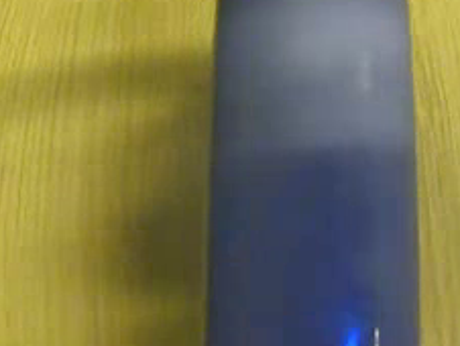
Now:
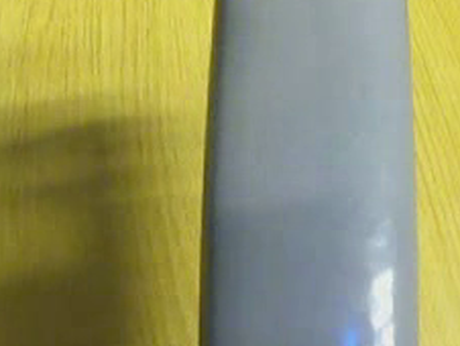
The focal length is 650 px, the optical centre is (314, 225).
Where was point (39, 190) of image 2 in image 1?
out of view
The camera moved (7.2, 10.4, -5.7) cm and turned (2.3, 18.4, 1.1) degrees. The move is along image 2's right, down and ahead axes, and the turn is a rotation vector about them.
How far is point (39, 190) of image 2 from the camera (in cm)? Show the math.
In image 1: out of view, so can't triangulate
Estimated depth: about 23.9 cm
